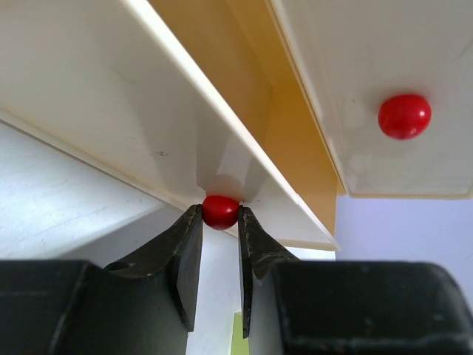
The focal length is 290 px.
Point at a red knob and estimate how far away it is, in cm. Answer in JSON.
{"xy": [404, 115], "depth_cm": 11.4}
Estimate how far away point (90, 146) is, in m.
0.109
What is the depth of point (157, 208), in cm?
15.9
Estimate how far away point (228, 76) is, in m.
0.230
